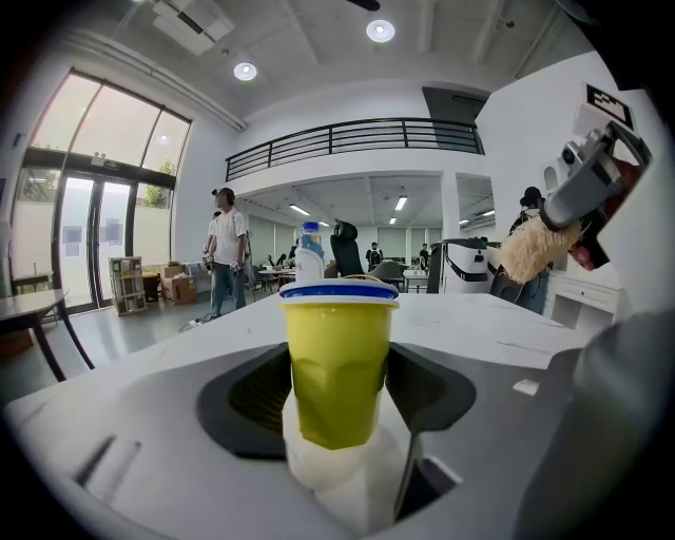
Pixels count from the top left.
Could you estimate how far the point at column 463, row 275 is from the camera (m)? Number only.
1.52
From this vantage point, how far off is the point at column 390, row 229 (m)? Number only.
4.96
the depth at the point at column 250, row 136 (m)? Number only.
3.30
The point at column 254, row 164 vs the point at column 419, row 212, which is nearer the lens?
point at column 254, row 164
Give an estimate of the distance between the point at column 390, row 229 and the point at column 463, row 275. Report lengths in m. Number only.
3.71
How far is the point at column 273, row 137 from where the picture was taken (m)? Number only.
3.13
